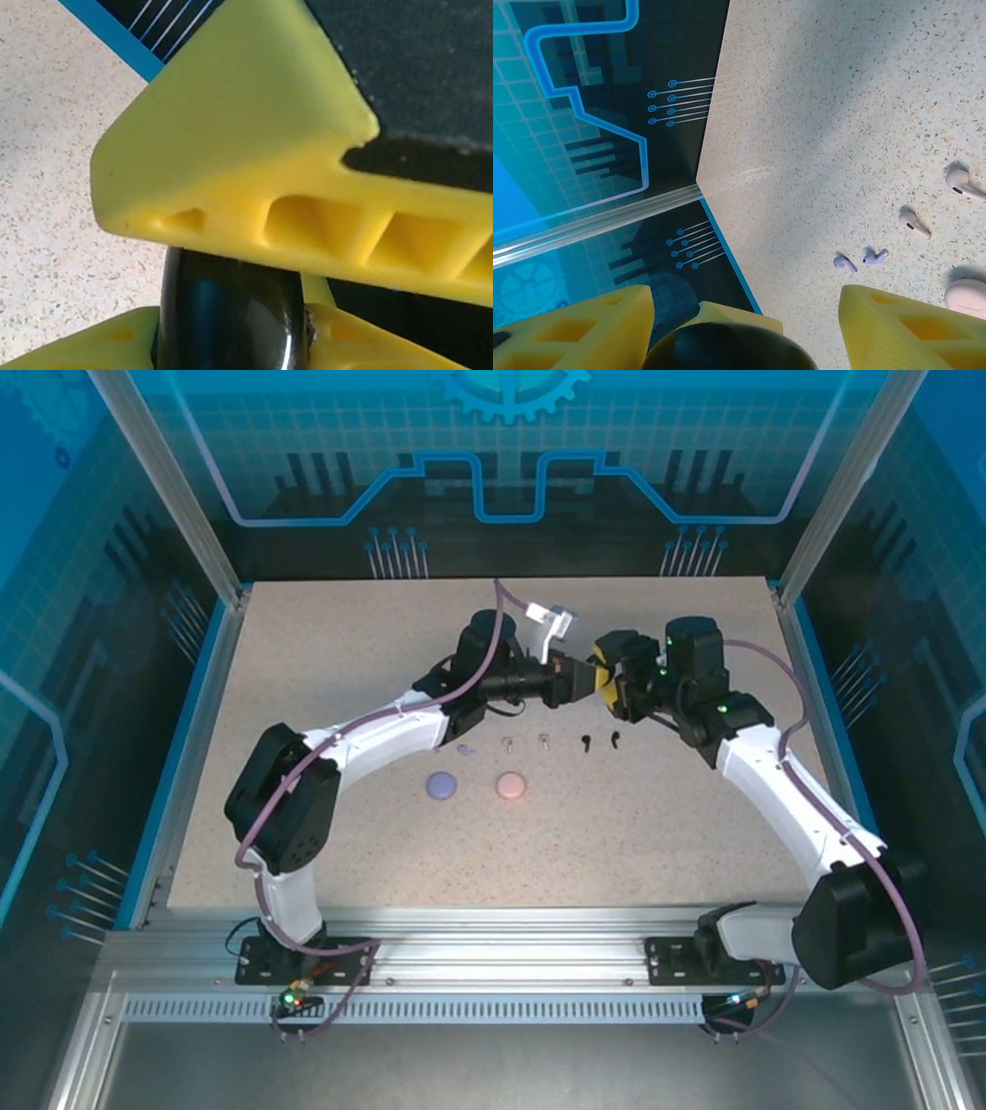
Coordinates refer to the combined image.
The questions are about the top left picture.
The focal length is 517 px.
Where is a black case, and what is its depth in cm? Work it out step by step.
Location: (232, 355)
Edges: (152, 357), (308, 357)
Size in the image = 308 - 152 = 156 px
Real size ≈ 2.0 cm
Distance from the camera = focal length * real size / size in the image = 517 * 2.0 / 156 = 6.6 cm
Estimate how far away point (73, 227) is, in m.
0.389
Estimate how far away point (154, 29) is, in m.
0.615
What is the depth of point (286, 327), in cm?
6.5
